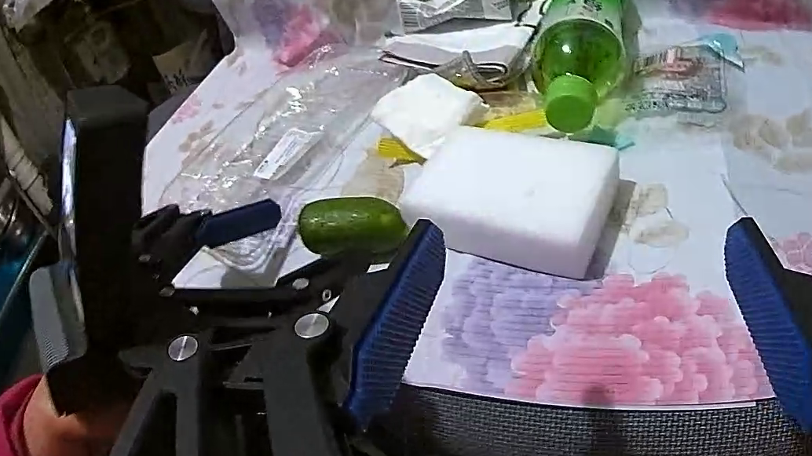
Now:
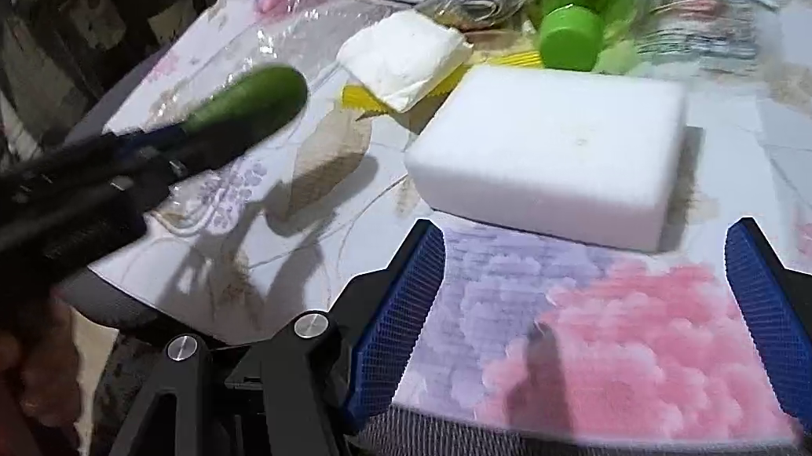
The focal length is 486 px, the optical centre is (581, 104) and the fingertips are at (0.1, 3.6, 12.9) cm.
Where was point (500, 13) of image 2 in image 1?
[508, 75]
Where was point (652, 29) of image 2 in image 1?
[637, 88]
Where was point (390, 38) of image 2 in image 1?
[418, 98]
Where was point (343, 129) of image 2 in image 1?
[379, 175]
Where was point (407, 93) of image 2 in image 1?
[435, 145]
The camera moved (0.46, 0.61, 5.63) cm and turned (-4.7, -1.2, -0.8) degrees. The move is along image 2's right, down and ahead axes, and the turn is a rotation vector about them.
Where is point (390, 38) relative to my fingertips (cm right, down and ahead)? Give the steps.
Same point in image 1: (418, 98)
Lens distortion: too large to triangulate
Depth ≈ 25.1 cm
Right of the camera ≈ -10.5 cm
Down from the camera ≈ -3.7 cm
From the fingertips = (right, down, depth) − fingertips = (-10.5, -3.7, 25.1) − (0.1, 3.6, 12.9) = (-10.6, -7.3, 12.2) cm
Would the fingertips close on that exact spot? no
